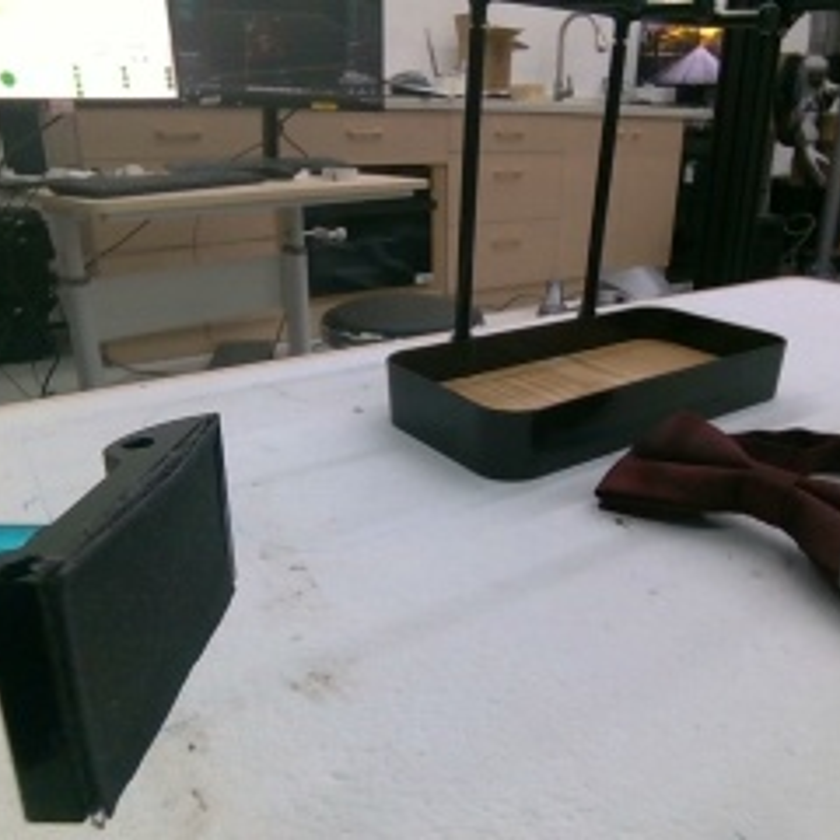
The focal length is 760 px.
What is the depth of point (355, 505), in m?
0.284
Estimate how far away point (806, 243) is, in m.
3.542
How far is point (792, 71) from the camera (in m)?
3.121
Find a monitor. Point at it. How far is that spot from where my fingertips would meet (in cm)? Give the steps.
Where the fingertips would meet: pixel (527, 470), depth ≈ 11.4 cm
Monitor: pixel (267, 54), depth ≈ 178.0 cm
Forward = object depth - fingertip depth = 178.0 - 11.4 = 166.6 cm
Right of the fingertips ≈ -46.9 cm
Down from the fingertips ≈ -86.9 cm
Total distance = √(forward² + right² + down²) = √(166.6² + (-46.9)² + (-86.9)²) = 193.7 cm
